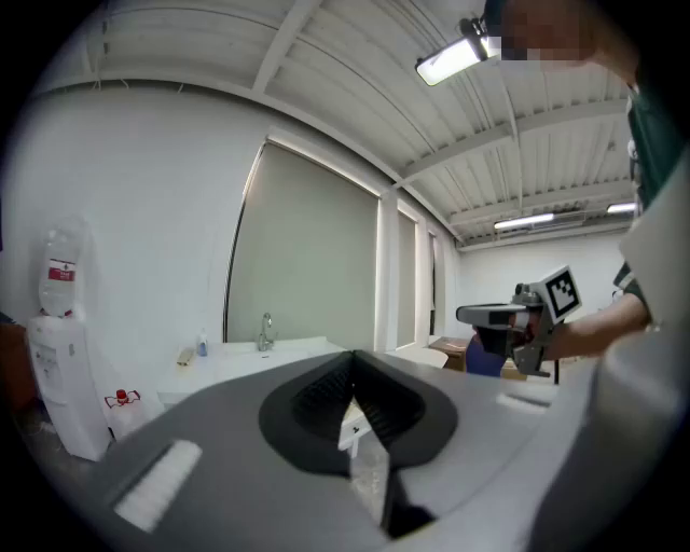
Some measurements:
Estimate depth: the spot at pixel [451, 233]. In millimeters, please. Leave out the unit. 3507
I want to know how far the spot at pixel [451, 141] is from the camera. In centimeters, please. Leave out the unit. 136.0
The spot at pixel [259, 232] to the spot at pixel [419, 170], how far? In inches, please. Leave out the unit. 76.4
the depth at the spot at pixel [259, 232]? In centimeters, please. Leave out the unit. 114.1
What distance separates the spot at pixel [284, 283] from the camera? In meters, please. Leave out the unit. 1.242
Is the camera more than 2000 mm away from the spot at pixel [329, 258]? no
